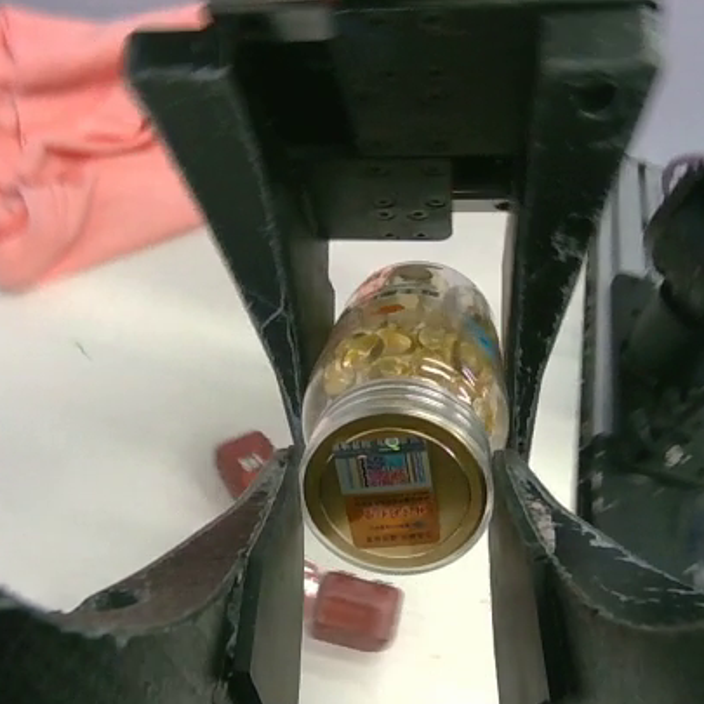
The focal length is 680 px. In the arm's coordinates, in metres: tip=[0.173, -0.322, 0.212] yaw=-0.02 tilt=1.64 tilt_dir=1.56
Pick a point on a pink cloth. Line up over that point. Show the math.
Pink cloth: at (56, 176)
Where the gripper would land: (401, 461)
Error right in the picture ≈ -0.219 m
Error up in the picture ≈ 0.331 m
Picture right, in the arm's axes = (cos(yaw), sin(yaw)) = (cos(-0.02), sin(-0.02)) = (1.000, -0.020)
Picture up, in the arm's axes = (-sin(yaw), cos(yaw)) = (0.020, 1.000)
Move = error right × picture right + error up × picture up = -0.219 × (1.000, -0.020) + 0.331 × (0.020, 1.000) = (-0.212, 0.335) m
Goal = tip + move = (0.173, -0.322) + (-0.212, 0.335) = (-0.039, 0.013) m
Distance to move = √((-0.212)² + 0.335²) = 0.396 m
Lined up before moving (within 0.02 m)? 0.396 ≥ 0.02, so no
